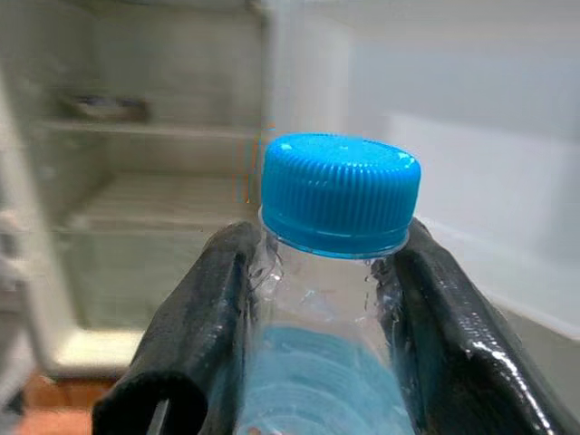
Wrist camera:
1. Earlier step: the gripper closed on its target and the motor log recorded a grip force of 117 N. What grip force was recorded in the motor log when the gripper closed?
117 N
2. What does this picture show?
A gripper with dark fingers holds a clear plastic bottle with a blue cap in front of an open, mostly empty fridge.
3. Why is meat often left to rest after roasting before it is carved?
Resting helps the meat keep more of its juices when it is cut.
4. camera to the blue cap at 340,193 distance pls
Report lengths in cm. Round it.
6 centimeters.
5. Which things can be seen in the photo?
A capped plastic bottle, two dark gripper fingers, and an open fridge with shelves and a door.
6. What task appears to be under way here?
Moving a bottle at a fridge
